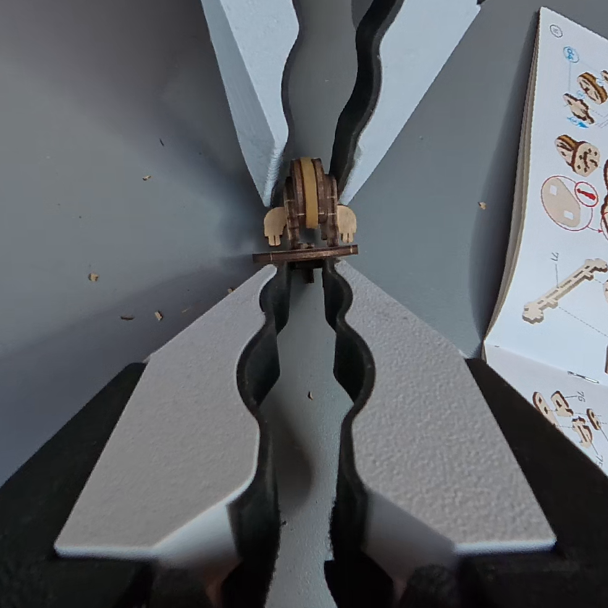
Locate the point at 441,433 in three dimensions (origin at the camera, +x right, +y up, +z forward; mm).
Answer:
(22, -21, 80)

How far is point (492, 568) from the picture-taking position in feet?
0.200

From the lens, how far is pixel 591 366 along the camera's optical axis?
0.176 m

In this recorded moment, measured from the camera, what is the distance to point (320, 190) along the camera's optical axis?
0.455 ft

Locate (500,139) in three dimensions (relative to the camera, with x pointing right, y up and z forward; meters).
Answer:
(0.077, 0.064, 0.193)

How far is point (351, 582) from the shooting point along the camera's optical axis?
0.142m

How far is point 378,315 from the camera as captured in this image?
0.109 m

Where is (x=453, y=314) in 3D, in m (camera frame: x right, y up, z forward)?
(0.052, -0.004, 0.171)

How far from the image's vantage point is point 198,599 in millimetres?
58

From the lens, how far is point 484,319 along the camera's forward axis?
0.568 ft

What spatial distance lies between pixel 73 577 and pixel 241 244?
4.30 inches

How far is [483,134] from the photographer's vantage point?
0.626 feet

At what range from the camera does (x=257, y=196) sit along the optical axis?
16.2cm
